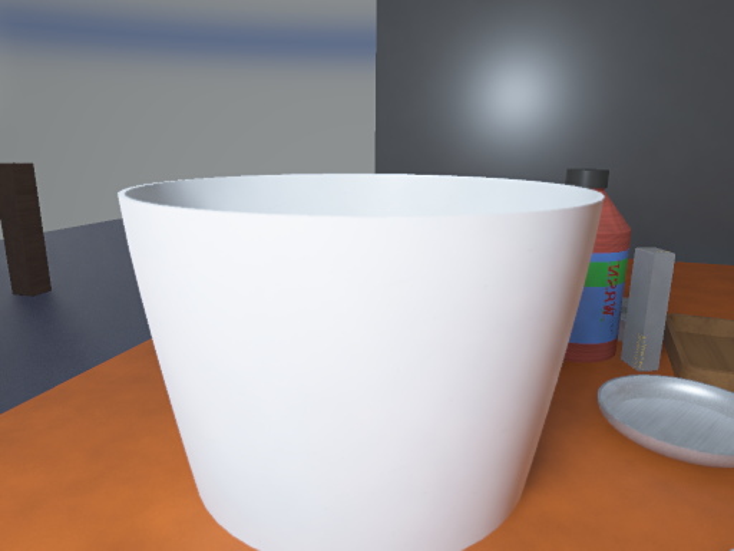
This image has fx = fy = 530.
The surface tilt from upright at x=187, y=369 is 9°.
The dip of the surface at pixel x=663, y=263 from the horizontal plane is 90°.
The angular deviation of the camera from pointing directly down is 76°.
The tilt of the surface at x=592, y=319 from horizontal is 90°.
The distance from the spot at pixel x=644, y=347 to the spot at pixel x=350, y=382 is 11.4 inches.
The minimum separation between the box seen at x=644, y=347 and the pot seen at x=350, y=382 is 4.7 inches.
